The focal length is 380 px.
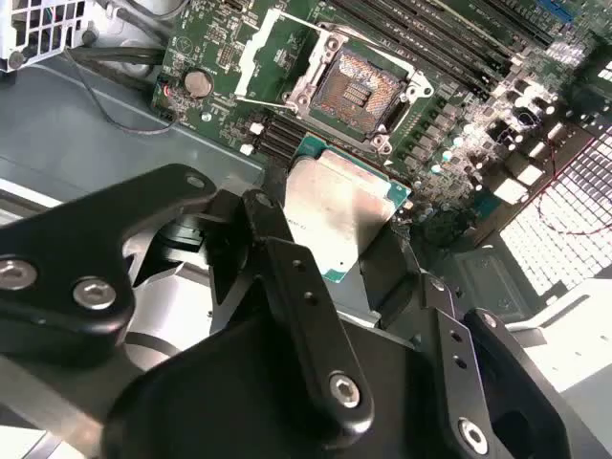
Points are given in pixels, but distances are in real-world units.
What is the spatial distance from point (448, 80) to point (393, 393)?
27.4 cm

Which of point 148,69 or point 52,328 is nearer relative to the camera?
point 52,328

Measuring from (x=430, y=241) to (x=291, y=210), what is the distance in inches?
10.64

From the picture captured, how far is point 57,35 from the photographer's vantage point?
256 millimetres

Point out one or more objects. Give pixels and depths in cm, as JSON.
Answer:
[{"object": "cpu", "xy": [339, 215], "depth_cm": 14.5}]

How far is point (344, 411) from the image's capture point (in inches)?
2.35

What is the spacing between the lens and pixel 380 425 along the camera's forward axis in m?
0.07

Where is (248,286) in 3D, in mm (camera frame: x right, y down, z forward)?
(-14, 15, 95)

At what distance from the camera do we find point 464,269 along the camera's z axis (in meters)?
0.32

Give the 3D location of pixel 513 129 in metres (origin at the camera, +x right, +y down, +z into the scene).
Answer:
(0.169, -0.080, 0.305)

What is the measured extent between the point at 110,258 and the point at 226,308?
3.9 cm

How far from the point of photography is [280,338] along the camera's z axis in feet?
0.24

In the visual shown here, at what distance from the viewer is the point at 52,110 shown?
252mm

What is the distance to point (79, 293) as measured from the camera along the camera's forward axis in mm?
61

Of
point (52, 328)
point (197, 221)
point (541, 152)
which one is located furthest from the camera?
point (541, 152)

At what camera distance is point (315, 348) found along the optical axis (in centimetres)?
6.8

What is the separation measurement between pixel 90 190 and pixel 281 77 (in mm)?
161

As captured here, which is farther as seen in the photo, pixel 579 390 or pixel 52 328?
pixel 579 390
